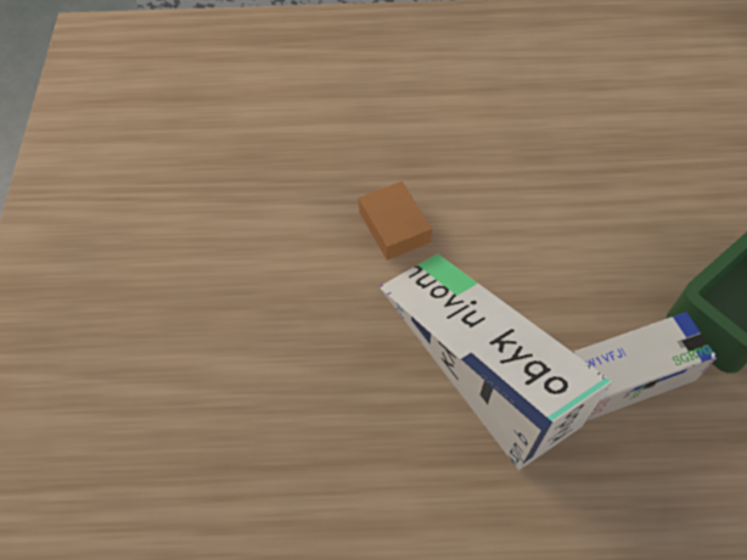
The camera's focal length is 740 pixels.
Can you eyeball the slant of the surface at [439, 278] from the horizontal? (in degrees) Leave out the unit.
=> 25
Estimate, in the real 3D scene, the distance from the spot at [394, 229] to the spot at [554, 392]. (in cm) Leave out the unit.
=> 14.5
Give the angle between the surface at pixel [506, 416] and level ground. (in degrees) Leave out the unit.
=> 90
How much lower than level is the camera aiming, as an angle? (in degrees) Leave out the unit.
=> 59
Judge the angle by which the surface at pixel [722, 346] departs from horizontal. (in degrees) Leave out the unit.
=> 90
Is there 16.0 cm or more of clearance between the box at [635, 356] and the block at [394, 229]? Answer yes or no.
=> No
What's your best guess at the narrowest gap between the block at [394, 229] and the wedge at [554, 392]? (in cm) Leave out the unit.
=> 0.9
